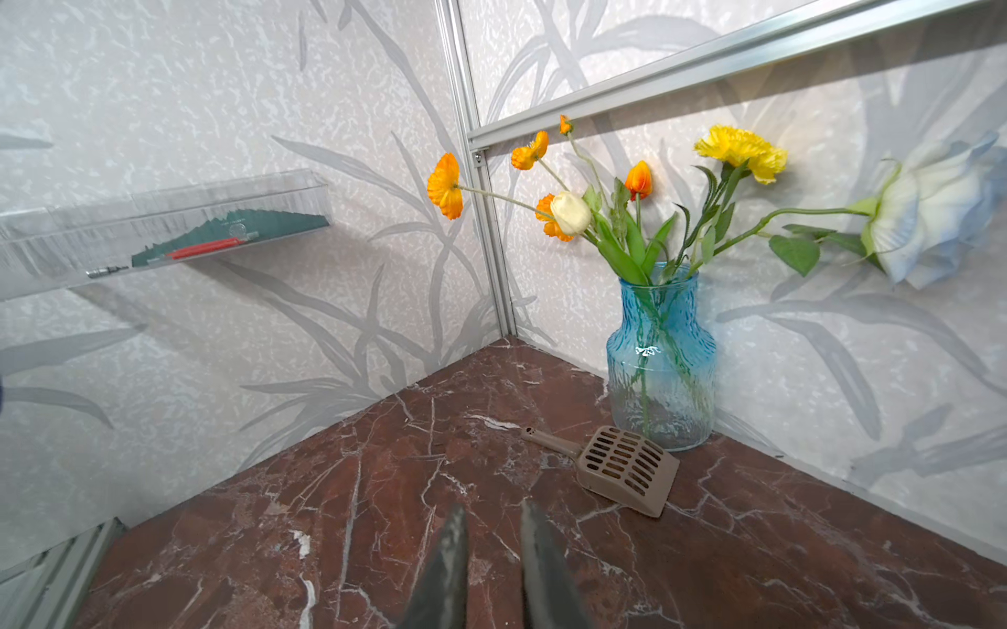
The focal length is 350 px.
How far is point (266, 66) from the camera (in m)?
0.52
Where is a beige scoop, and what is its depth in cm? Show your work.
Pixel: (627, 470)
Edges: (585, 488), (612, 426)
Apparent span = √((612 - 585)² + (488 - 426)²) = 68 px
Actual span ≈ 8.1 cm
Distance = focal length · actual span / apparent span = 350 · 8.1 / 68 = 41.7 cm
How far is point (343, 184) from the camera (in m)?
0.61
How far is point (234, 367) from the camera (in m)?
0.58
